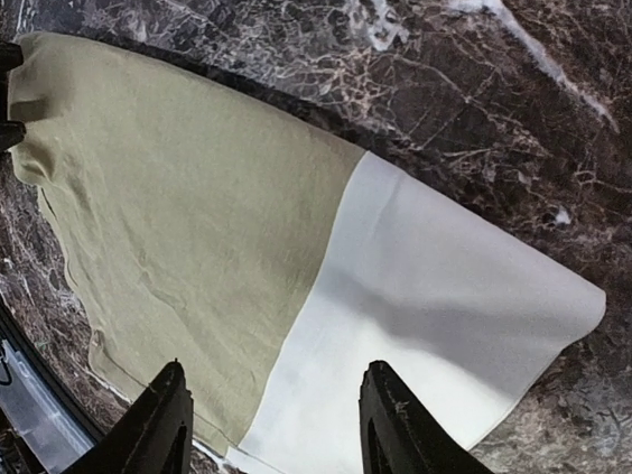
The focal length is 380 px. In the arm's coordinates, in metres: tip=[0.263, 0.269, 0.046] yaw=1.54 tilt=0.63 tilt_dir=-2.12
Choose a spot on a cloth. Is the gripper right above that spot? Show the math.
Cloth: at (245, 247)
Spot straight below the gripper: (327, 350)
Offset right in the image: about -0.029 m
Offset up in the image: about 0.032 m
Image right, in the arm's axes = (cos(yaw), sin(yaw)) = (cos(1.54), sin(1.54)) = (0.031, 1.000)
Image up, in the arm's axes = (-sin(yaw), cos(yaw)) = (-1.000, 0.031)
Move = offset right * image right + offset up * image up = -0.029 * (0.031, 1.000) + 0.032 * (-1.000, 0.031) = (-0.033, -0.028) m
Goal = tip + move = (0.263, 0.269) + (-0.033, -0.028) = (0.230, 0.241) m
Length of the move = sqrt((-0.033)^2 + (-0.028)^2) = 0.043 m
Lined up (within 0.02 m)? 0.043 >= 0.02, so no
